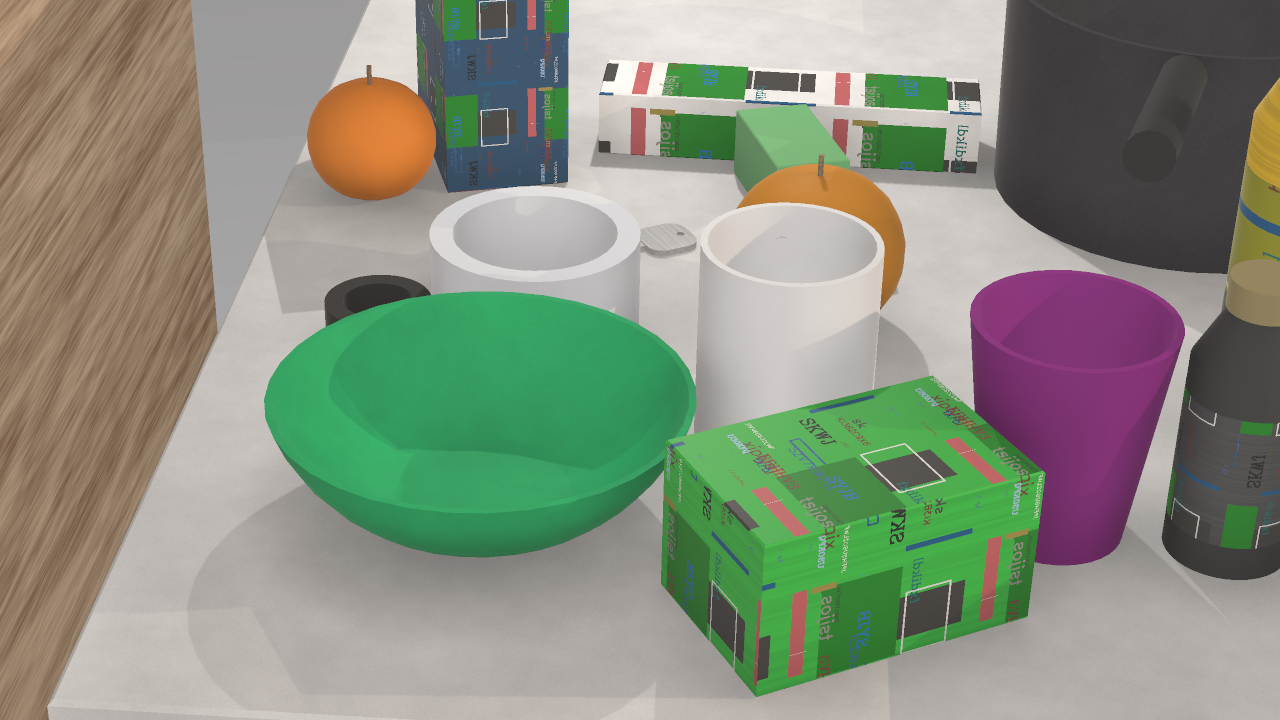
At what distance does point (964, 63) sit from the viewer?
1.389 metres

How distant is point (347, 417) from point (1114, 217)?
408mm

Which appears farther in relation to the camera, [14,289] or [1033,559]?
[14,289]

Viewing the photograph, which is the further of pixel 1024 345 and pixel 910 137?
pixel 910 137

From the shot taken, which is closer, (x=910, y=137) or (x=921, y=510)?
(x=921, y=510)

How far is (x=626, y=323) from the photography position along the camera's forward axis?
1004 mm

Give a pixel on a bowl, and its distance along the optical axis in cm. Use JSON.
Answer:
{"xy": [480, 419], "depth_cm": 101.7}

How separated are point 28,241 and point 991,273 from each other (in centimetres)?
82.2

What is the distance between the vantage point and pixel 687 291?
3.732ft

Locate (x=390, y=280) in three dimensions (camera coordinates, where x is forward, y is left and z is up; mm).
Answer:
(1101, 117, 37)

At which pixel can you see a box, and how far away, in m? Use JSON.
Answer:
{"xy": [848, 532], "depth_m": 0.847}

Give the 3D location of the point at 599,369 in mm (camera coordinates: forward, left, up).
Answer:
(1011, 17, -4)

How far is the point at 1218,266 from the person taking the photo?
1162mm

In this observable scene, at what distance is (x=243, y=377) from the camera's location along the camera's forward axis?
41.69 inches

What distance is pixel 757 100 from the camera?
49.15 inches

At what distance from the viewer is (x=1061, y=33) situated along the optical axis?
3.754 feet

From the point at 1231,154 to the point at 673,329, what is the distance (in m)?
0.282

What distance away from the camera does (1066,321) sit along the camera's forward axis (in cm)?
96.1

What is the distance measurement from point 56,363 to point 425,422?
0.852 meters
